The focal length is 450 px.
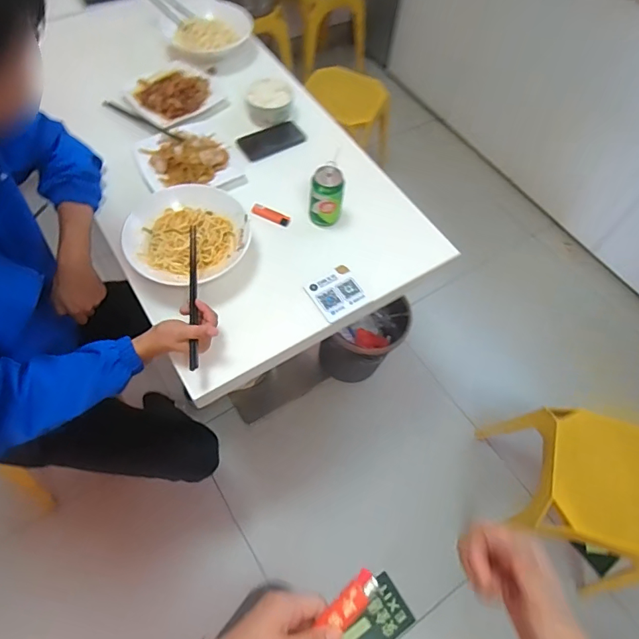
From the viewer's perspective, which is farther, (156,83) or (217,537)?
(217,537)

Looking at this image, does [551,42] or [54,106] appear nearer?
[54,106]

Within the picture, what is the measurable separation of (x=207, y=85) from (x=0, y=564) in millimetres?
1427

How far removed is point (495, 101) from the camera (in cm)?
213.2

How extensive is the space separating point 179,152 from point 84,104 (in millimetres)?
312

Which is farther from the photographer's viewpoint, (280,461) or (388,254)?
(280,461)

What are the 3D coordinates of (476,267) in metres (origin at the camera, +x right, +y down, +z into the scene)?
(0.797, -0.265, 2.312)

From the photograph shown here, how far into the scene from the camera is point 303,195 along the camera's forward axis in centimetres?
98.6

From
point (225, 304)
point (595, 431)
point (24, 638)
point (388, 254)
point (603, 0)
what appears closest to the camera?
point (225, 304)

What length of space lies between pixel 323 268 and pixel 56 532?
1.15m

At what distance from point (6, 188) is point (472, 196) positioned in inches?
80.60

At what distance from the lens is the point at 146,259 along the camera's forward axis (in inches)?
32.36

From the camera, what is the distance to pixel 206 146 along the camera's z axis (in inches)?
40.02

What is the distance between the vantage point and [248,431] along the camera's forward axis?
55.78 inches

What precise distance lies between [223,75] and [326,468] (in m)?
1.13

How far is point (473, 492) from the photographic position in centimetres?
132.4

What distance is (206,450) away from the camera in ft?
3.30

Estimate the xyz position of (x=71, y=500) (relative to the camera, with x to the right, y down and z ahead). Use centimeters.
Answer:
(-73.6, 53.6, 134.9)

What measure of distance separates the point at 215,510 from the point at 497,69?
85.62 inches

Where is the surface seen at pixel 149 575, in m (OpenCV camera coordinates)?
(-0.489, 0.736, 1.307)

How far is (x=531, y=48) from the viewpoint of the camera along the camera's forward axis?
1.97 m

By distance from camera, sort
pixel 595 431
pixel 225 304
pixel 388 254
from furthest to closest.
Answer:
pixel 595 431
pixel 388 254
pixel 225 304

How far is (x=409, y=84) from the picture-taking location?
2399 mm
